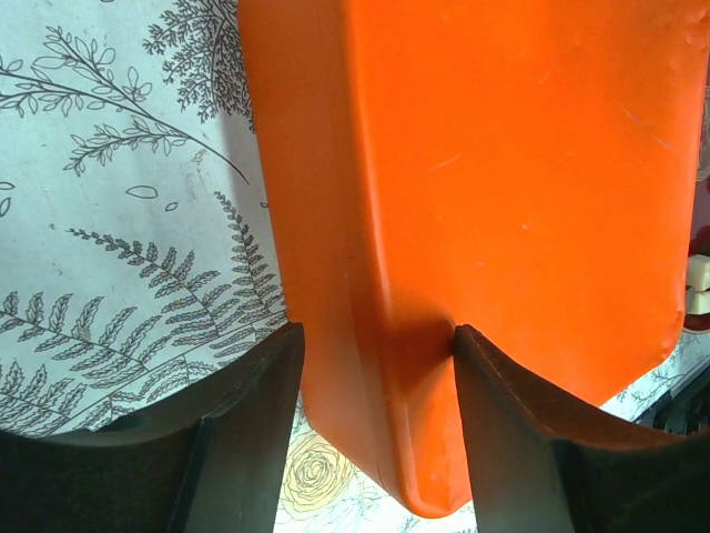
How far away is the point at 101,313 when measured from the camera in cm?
14.7

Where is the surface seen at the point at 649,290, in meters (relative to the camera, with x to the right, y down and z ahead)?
(0.132, 0.011, 0.204)

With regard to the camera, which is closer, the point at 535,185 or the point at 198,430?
the point at 198,430

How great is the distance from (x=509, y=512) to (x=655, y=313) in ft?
0.555

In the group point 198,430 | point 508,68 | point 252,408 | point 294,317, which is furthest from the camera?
point 294,317

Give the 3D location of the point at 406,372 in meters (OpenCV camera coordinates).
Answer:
(0.015, 0.030, 0.134)

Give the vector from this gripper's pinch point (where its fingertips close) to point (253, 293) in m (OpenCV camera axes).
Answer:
(-0.043, -0.011, 0.024)

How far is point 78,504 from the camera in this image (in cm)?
4.7

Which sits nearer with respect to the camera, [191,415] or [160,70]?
[191,415]

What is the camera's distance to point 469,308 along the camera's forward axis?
14.5 cm

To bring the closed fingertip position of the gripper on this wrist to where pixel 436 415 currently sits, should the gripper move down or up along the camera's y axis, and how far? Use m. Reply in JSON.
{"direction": "down", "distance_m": 0.025}

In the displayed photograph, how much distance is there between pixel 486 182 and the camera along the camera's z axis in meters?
0.142

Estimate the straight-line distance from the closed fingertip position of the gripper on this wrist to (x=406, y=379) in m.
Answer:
0.020

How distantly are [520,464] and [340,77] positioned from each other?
9.2 centimetres

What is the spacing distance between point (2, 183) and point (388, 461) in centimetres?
13.1

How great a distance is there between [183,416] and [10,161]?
9.7 cm

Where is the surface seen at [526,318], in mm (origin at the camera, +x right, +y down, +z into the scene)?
(59, 18, 161)

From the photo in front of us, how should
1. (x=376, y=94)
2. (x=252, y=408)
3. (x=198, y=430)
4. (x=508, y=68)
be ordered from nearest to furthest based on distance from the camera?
(x=198, y=430) → (x=252, y=408) → (x=376, y=94) → (x=508, y=68)

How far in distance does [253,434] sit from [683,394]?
44.4 cm

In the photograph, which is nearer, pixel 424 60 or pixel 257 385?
pixel 257 385

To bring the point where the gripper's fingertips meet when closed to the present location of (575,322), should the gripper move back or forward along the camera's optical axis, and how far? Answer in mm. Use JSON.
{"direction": "forward", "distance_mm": 29}

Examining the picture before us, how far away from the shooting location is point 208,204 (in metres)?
0.160

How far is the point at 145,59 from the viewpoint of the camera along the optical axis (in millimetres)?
144

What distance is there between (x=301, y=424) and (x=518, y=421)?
13.0cm

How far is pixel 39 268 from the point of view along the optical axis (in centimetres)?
13.7

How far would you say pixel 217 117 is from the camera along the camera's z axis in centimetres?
15.8

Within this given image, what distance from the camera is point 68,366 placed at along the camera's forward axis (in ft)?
0.475
